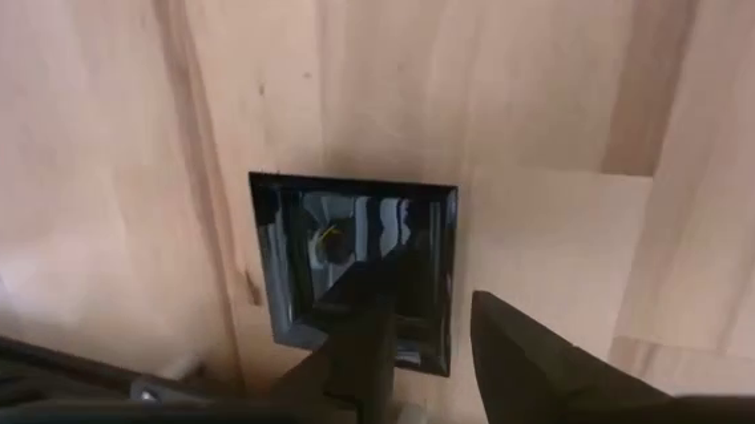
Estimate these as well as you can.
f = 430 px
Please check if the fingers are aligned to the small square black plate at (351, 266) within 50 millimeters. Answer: Yes.
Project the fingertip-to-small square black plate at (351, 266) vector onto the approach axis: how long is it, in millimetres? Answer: The along-axis distance from the fingertips to the small square black plate at (351, 266) works out to 18 millimeters.
